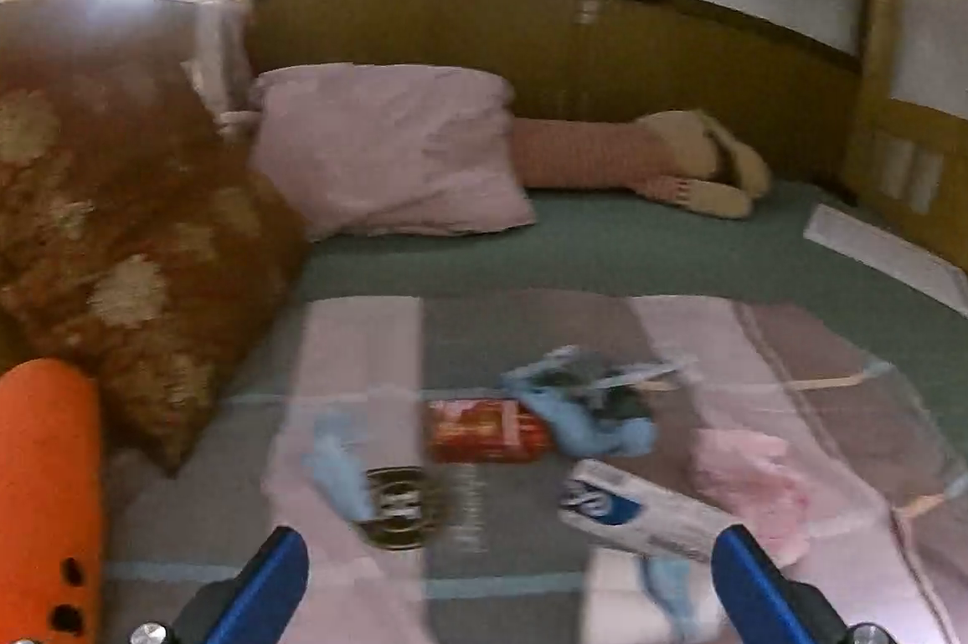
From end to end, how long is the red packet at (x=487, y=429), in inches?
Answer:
Roughly 4.1 in.
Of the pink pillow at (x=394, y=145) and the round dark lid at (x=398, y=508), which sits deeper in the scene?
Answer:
The pink pillow.
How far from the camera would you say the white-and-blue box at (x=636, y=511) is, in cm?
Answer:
Roughly 35.4 cm.
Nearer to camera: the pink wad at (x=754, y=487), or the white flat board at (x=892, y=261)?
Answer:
The pink wad.
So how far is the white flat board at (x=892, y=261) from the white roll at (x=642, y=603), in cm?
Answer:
Roughly 115.1 cm.
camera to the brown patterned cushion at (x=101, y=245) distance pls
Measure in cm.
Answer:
Roughly 33.4 cm.
